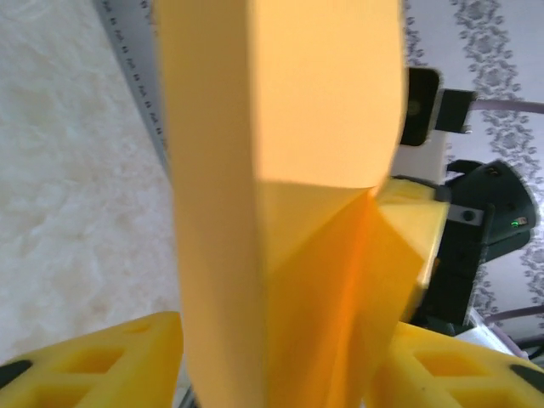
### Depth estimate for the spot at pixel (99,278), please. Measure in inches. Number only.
15.0

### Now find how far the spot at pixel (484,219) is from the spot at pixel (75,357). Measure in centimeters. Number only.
17.7

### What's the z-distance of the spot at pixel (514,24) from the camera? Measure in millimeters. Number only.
571

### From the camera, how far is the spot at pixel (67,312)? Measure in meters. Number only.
0.327

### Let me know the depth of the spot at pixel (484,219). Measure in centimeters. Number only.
16.3

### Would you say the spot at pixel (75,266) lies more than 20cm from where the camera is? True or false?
True.

